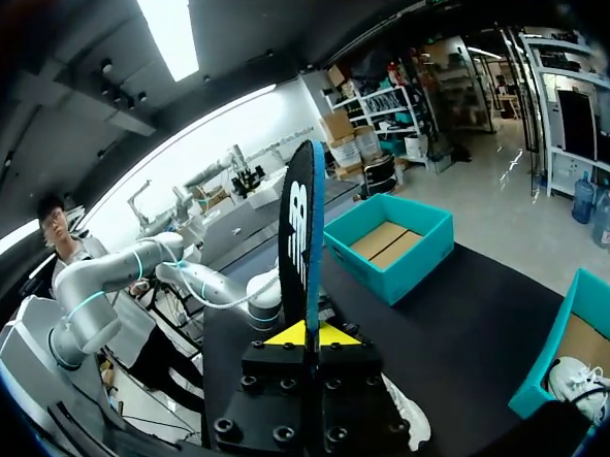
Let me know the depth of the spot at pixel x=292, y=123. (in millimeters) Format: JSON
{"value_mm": 4483}

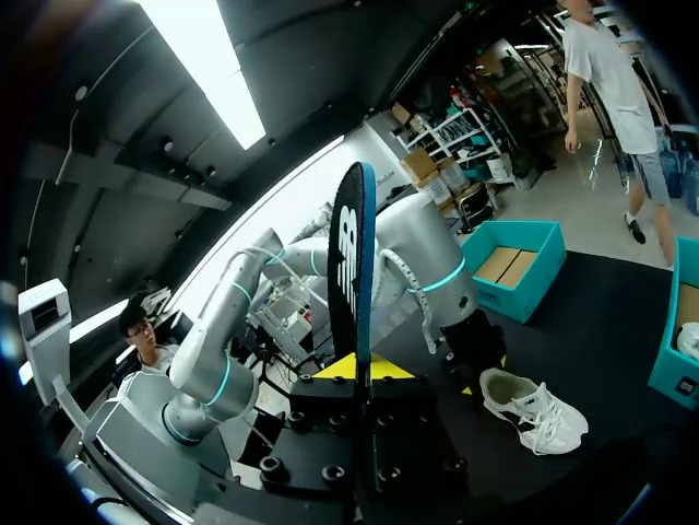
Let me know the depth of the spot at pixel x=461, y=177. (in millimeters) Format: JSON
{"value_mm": 2758}

